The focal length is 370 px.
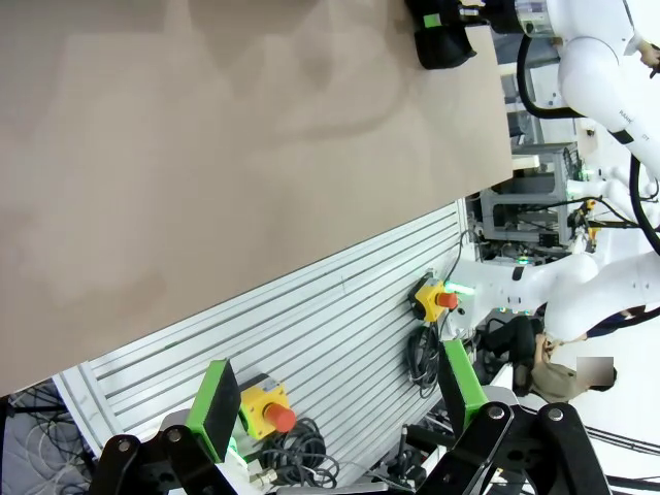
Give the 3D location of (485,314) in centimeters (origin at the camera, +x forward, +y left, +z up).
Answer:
(93.3, -40.9, -16.0)

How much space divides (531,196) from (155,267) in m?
2.598

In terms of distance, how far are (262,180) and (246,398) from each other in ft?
1.095

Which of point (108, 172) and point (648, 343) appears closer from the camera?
point (108, 172)

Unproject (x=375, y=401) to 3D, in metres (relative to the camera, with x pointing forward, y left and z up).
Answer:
(0.833, -0.105, -0.348)

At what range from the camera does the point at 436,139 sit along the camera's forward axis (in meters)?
0.678

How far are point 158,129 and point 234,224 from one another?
0.437 ft

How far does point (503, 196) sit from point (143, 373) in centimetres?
259.3

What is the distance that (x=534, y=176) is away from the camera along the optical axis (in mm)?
2455

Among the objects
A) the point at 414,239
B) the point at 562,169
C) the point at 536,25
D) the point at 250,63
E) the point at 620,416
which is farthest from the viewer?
the point at 620,416

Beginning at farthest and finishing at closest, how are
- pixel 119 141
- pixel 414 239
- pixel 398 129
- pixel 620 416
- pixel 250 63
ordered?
pixel 620 416, pixel 414 239, pixel 398 129, pixel 250 63, pixel 119 141

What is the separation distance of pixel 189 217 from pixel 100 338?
0.154 metres

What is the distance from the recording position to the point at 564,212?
2.279 m

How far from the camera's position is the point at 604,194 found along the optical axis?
228.0 cm

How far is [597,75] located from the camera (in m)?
0.377

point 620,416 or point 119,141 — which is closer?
point 119,141

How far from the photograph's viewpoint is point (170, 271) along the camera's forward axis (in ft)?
1.171

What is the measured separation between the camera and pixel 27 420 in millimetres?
847

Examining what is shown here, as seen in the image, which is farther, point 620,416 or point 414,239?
point 620,416

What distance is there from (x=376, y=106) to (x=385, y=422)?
2.374 ft

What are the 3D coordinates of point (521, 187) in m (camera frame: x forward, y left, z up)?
(2.503, -1.404, 0.494)

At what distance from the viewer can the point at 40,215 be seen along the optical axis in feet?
0.856

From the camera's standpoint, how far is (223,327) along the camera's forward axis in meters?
0.556
